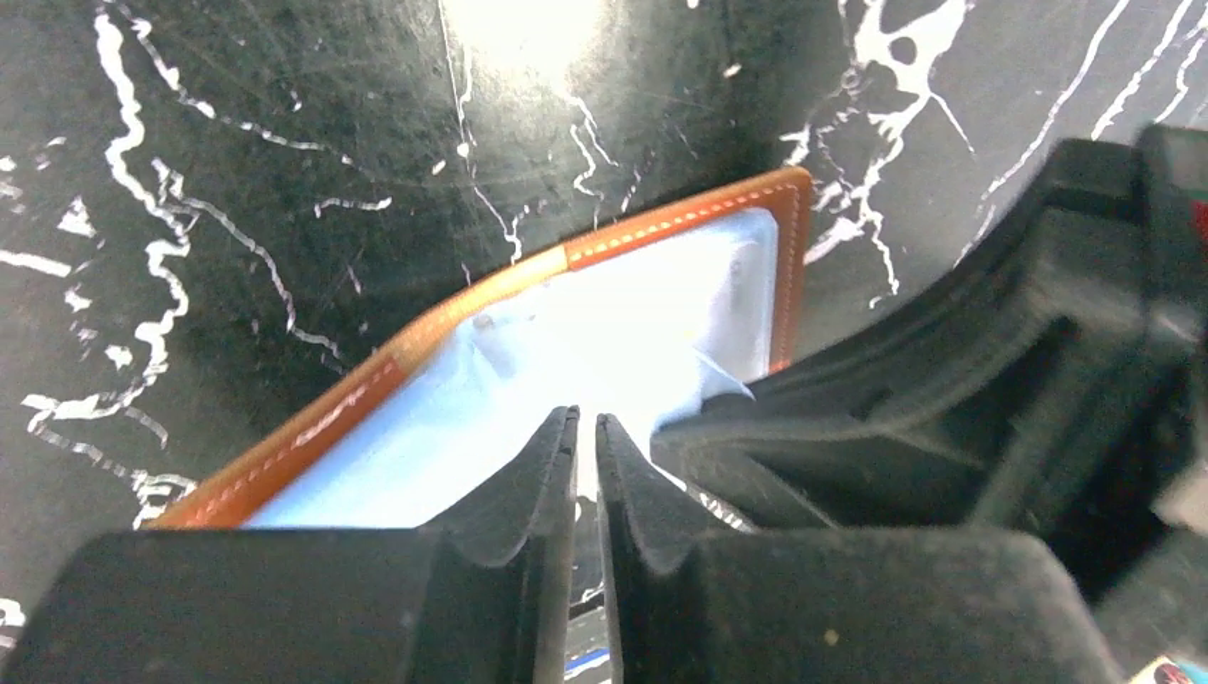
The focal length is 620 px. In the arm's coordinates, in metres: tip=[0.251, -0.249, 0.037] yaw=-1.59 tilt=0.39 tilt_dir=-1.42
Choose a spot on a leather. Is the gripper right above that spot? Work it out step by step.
Leather: at (228, 498)
Where the gripper would land: (567, 390)
Offset right in the image ≈ -0.073 m
Offset up in the image ≈ 0.020 m, after correcting for the viewing angle (in raw pixels, the point is below the landing spot)
Image right, in the arm's axes = (cos(yaw), sin(yaw)) = (cos(-1.59), sin(-1.59)) = (-0.019, -1.000)
Image up, in the arm's axes = (-sin(yaw), cos(yaw)) = (1.000, -0.019)
Move = offset right × image right + offset up × image up = -0.073 × (-0.019, -1.000) + 0.020 × (1.000, -0.019) = (0.021, 0.073) m
New position = tip + move = (0.251, -0.249) + (0.021, 0.073) = (0.272, -0.176) m
Length of the move = √(0.021² + 0.073²) = 0.076 m
Lined up (within 0.02 m)? 0.076 ≥ 0.02, so no
